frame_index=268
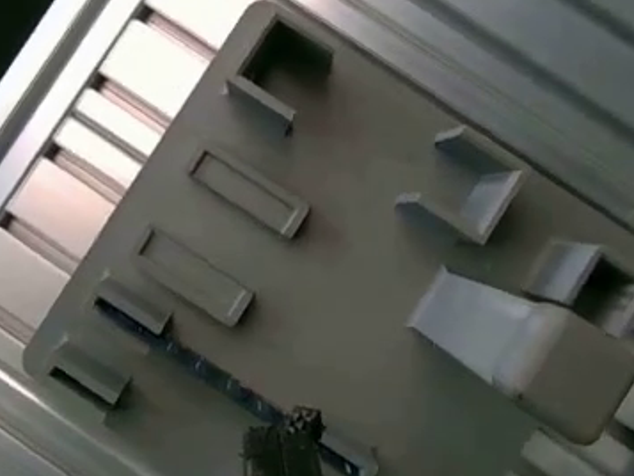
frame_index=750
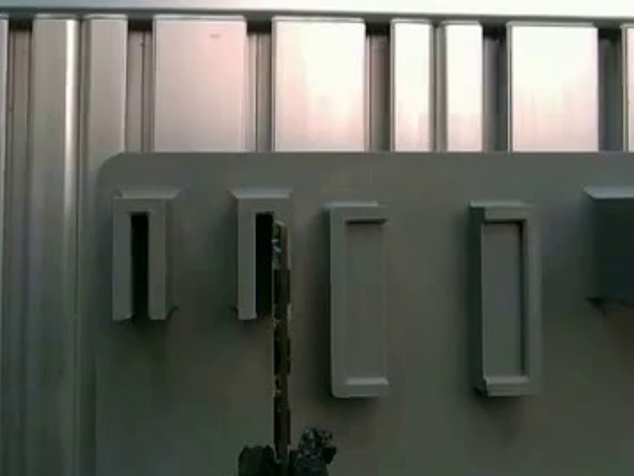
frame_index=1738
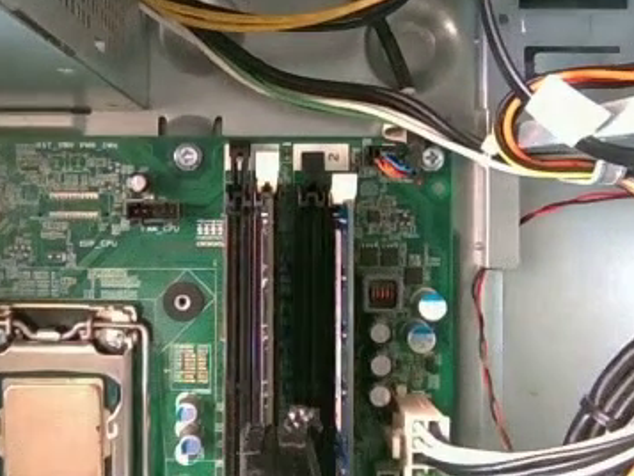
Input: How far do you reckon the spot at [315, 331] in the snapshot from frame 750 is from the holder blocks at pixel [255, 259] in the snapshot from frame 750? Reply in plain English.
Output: ~34mm
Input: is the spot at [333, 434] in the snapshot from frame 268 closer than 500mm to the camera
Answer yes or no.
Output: yes
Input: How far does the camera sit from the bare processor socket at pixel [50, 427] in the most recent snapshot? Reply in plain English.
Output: Looks like 203mm.
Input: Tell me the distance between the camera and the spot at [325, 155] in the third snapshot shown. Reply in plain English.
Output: That's 207mm.
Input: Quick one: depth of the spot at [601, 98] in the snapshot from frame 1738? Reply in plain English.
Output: Maybe 163mm.
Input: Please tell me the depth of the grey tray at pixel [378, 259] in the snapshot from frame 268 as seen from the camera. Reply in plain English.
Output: The depth is 332mm.
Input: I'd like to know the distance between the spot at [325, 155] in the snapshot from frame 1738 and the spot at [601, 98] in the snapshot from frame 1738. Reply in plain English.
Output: About 76mm apart.
